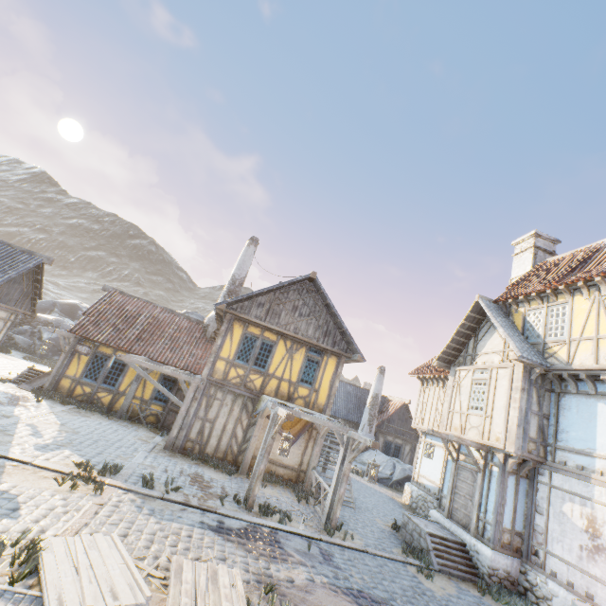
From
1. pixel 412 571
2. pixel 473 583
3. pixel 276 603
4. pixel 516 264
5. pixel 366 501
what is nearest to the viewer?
pixel 276 603

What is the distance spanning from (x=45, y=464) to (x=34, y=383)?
9.03 metres

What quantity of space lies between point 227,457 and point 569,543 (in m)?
11.3

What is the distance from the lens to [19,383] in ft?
45.2

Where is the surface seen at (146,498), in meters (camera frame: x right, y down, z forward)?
(-3.93, 4.90, 7.59)

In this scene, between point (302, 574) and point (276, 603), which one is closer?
point (276, 603)

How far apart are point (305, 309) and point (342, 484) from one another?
7.24m

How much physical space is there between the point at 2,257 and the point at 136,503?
50.1ft

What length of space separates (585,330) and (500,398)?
11.4 ft

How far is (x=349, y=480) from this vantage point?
13.6m

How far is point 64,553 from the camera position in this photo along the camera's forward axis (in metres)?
4.77

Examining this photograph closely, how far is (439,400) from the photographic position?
53.6 ft

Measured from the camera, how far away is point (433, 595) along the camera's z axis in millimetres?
7645

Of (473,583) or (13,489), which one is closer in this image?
(13,489)

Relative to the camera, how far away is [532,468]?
10.2m

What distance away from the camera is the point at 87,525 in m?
5.80

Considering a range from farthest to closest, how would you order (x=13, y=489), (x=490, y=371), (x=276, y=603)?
1. (x=490, y=371)
2. (x=13, y=489)
3. (x=276, y=603)

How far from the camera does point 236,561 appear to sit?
20.6 feet

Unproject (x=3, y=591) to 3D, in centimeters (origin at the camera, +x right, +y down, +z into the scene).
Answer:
(-383, 369, 387)

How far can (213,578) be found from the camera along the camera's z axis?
5.09m

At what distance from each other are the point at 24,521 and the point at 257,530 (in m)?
4.95

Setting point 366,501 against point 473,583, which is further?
point 366,501

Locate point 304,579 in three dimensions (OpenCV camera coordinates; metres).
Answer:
(0.03, 5.89, 6.46)
